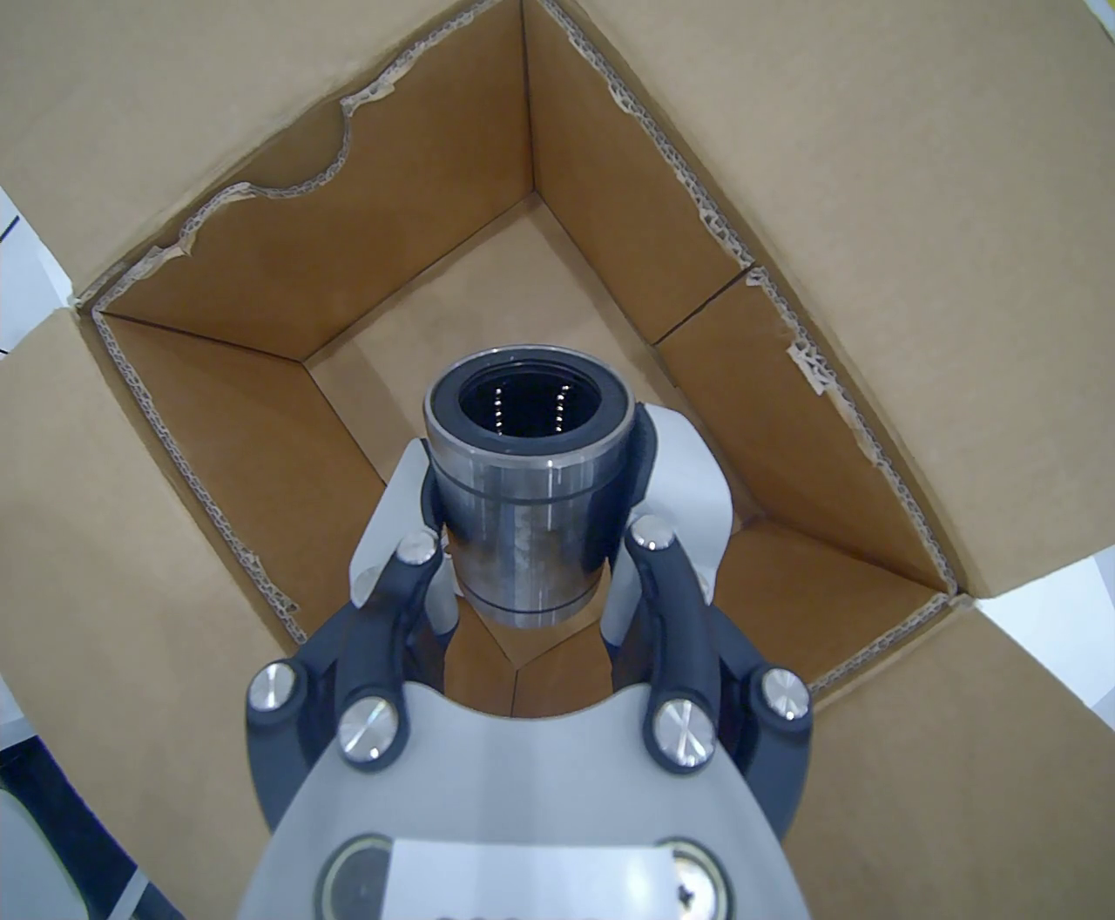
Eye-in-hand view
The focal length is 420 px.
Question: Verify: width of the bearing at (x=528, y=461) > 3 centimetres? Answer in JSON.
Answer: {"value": true}

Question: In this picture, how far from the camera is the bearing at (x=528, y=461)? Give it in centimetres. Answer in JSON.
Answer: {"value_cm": 9}

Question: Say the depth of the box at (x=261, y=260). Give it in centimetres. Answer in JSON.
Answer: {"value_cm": 20}

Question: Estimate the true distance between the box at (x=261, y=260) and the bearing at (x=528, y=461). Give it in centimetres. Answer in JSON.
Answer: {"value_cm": 20}

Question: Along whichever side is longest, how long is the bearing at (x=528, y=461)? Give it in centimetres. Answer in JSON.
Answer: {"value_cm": 8}

